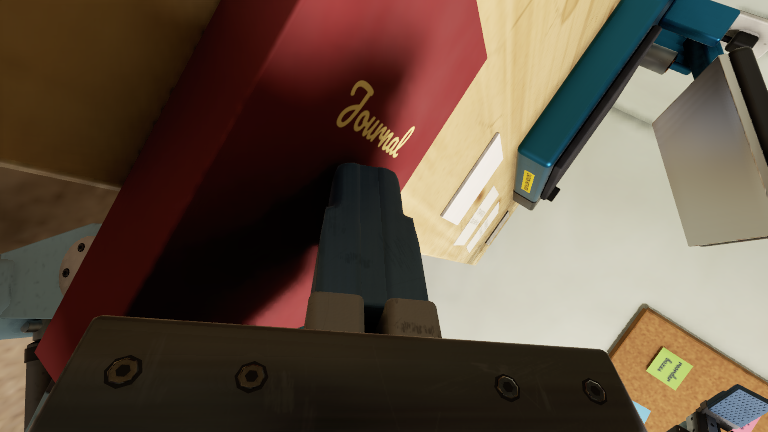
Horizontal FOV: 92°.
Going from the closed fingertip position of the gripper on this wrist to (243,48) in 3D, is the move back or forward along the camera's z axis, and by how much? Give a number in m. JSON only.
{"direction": "back", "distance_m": 0.055}

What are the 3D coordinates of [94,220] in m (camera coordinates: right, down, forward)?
(-0.739, 0.011, 0.957)

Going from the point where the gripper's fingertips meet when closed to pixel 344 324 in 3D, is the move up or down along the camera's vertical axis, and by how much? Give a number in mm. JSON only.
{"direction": "down", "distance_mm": 24}

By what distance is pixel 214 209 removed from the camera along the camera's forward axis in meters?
0.09

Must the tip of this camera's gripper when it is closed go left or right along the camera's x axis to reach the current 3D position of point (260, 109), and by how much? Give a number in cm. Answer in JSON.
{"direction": "left", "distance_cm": 1.7}

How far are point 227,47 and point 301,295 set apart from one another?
0.332 ft

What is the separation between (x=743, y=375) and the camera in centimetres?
91.6

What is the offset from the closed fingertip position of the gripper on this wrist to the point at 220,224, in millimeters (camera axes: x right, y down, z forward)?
(-30, 5, -41)

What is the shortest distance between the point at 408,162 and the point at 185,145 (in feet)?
0.33

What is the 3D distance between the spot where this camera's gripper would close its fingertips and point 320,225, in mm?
14

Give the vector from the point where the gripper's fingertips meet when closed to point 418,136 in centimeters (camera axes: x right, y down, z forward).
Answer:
(2.4, -3.0, 2.5)

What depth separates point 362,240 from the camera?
94 mm

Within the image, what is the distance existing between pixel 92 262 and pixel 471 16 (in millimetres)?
136

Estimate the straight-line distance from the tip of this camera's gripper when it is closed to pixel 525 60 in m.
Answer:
0.23

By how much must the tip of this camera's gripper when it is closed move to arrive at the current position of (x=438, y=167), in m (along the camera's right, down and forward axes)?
(0.049, -0.032, 0.140)

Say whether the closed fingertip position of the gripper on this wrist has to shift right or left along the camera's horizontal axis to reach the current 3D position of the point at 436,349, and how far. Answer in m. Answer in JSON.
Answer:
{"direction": "right", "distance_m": 0.019}

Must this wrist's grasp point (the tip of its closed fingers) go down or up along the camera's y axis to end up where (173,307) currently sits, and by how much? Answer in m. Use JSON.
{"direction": "down", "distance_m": 0.026}

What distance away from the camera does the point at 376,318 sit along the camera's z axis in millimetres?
84

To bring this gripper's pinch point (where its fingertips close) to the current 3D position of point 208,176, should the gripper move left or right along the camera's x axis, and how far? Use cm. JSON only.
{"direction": "left", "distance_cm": 2.8}

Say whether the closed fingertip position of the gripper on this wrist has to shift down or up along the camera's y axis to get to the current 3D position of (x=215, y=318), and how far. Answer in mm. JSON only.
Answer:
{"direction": "down", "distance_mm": 33}
